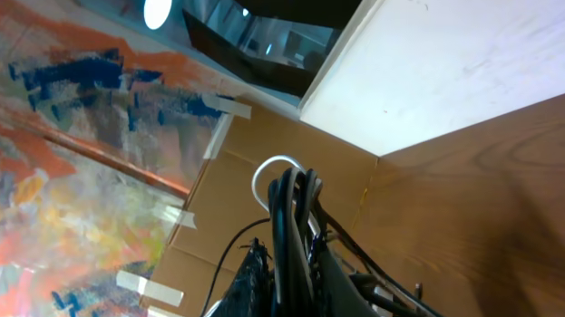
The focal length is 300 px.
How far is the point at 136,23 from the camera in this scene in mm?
1105

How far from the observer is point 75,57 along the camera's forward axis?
106.0 centimetres

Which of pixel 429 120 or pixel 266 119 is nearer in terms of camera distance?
pixel 429 120

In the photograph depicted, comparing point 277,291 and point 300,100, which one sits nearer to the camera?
point 277,291

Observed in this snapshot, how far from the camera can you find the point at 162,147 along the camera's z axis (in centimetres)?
105.7

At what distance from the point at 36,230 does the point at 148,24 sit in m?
0.82

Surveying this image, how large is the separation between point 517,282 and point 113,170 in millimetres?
1120

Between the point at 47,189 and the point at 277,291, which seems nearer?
the point at 277,291

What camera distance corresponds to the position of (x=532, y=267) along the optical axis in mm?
429

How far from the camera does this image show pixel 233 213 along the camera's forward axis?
105.4 centimetres

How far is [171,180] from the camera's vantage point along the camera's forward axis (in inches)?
41.14

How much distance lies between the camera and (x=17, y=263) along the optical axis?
37.10 inches

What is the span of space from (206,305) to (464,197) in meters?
0.84

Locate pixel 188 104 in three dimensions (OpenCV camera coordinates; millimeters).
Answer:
(-350, -200, 1090)

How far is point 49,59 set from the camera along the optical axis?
1.05 meters

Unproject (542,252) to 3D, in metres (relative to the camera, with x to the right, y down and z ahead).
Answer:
(0.378, 0.136, 0.426)

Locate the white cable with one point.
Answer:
(254, 186)

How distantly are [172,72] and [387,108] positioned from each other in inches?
30.80
